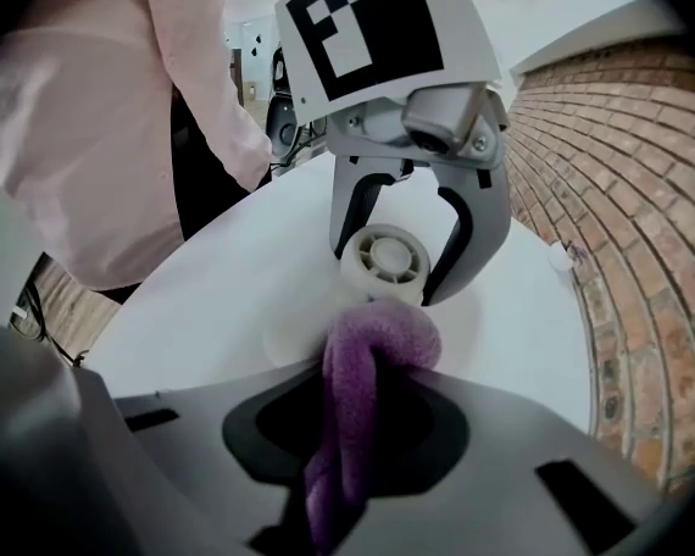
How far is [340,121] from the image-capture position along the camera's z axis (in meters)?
0.093

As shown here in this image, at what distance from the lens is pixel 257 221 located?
18.4 cm

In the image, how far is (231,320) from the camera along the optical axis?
0.127 m

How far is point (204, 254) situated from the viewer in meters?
0.149

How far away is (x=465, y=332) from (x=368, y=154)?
0.178 metres

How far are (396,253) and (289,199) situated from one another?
153 mm

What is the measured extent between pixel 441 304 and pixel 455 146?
0.151 metres

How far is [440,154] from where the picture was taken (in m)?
0.073

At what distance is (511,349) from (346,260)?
20.5 cm

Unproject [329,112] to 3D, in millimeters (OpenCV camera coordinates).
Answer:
(-8, -77, 67)

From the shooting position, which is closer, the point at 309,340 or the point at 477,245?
the point at 477,245

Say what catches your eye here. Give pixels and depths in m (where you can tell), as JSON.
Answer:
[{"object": "cloth", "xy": [372, 355]}, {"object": "fan hub", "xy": [385, 260], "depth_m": 0.138}]

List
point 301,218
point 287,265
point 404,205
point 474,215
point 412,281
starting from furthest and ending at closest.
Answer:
point 404,205
point 301,218
point 287,265
point 412,281
point 474,215

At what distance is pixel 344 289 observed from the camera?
161mm

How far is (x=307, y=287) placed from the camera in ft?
0.512

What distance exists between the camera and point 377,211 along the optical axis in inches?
9.17

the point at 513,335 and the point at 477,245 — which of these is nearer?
the point at 477,245

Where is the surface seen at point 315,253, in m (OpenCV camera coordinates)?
(-0.032, -0.024, 0.176)
